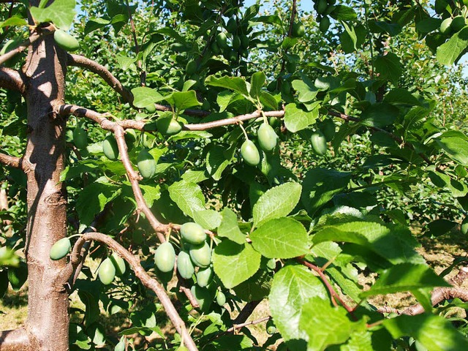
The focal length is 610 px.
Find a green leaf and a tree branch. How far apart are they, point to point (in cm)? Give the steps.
Green leaf: pixel (374, 239), depth ≈ 52.6 cm
Tree branch: pixel (124, 160), depth ≈ 61.1 cm
Gap in the image plane ≈ 24.1 cm
Depth gap = 61.1 - 52.6 = 8.5 cm
Total distance = √(gap in the image plane² + depth gap²) = √(24.1² + 8.5²) = 25.6 cm
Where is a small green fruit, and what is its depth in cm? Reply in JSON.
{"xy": [165, 257], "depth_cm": 64.0}
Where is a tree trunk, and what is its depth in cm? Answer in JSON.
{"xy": [47, 197], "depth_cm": 79.4}
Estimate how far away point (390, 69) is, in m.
0.975
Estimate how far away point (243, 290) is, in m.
0.713
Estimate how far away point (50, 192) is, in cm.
79.5
